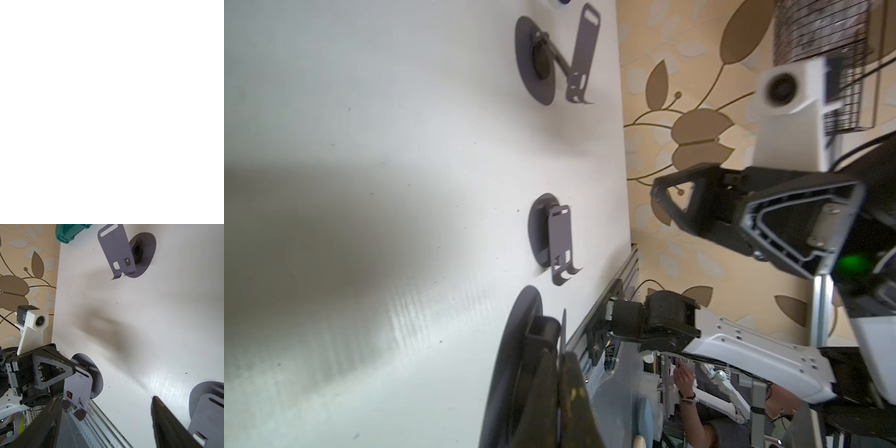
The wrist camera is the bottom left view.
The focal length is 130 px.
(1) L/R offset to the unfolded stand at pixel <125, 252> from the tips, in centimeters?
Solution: Something like 3.3 cm right.
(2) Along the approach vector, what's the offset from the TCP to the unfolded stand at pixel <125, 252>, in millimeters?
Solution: Roughly 194 mm.
